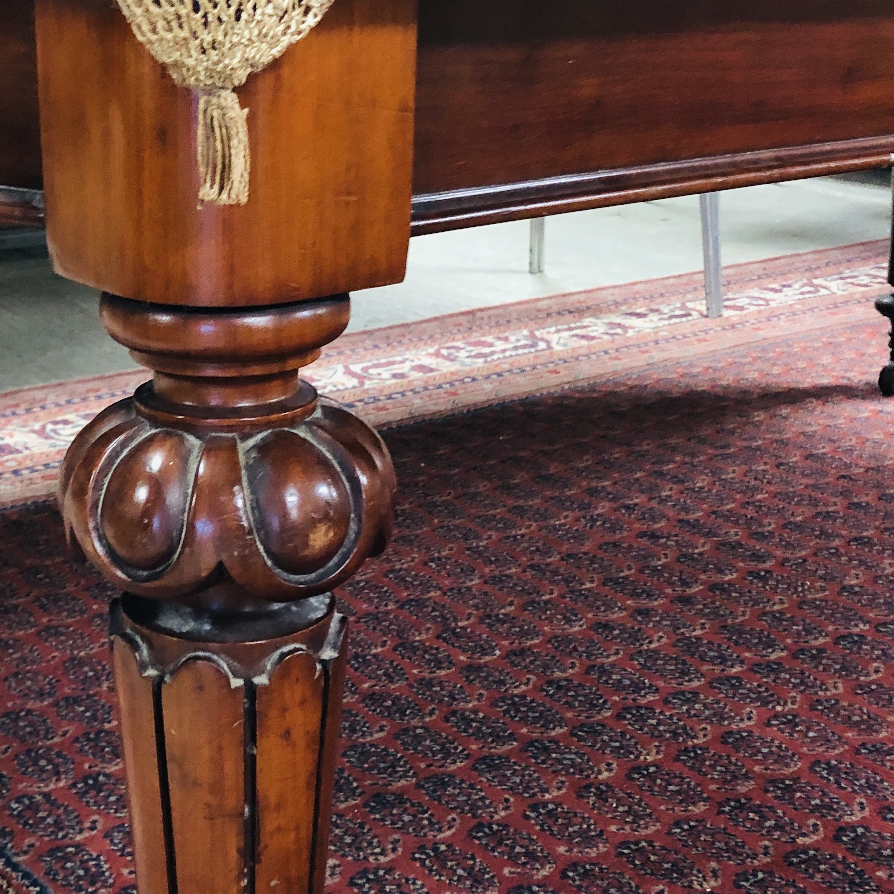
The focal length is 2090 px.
the carved table leg at x=230, y=724 camera depth = 119.0 centimetres
